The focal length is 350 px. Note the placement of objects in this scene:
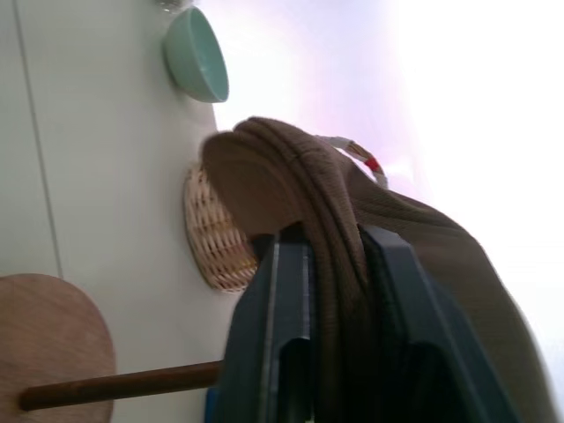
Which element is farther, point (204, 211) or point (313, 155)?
point (204, 211)

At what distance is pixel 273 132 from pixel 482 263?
92 millimetres

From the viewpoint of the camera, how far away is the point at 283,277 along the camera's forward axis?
0.07m

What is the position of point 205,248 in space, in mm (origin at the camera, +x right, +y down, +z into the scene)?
(-86, 45, 413)

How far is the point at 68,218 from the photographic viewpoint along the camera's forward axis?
251 millimetres

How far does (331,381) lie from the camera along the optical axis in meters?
0.07

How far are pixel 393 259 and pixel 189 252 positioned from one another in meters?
0.38

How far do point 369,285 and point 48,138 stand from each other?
26.7 centimetres

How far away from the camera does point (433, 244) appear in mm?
133

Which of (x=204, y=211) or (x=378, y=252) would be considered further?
(x=204, y=211)

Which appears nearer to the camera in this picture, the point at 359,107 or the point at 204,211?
the point at 204,211

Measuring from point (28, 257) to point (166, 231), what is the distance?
17.6cm

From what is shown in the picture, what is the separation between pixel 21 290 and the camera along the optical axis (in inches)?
7.52

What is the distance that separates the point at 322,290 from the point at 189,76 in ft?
1.55

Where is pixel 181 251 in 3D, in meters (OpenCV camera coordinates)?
(-0.114, 0.047, 0.409)

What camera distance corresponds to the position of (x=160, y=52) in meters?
0.47

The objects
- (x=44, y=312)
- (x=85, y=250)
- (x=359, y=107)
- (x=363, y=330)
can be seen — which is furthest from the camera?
(x=359, y=107)

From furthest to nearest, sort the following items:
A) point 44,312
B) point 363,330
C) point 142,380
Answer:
point 44,312
point 142,380
point 363,330

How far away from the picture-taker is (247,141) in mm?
102

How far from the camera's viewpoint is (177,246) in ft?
1.32

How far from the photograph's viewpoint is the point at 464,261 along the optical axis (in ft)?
0.42

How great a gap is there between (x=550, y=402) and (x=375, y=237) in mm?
77

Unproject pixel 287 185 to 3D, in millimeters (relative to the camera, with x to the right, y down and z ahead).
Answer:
(2, -6, 88)
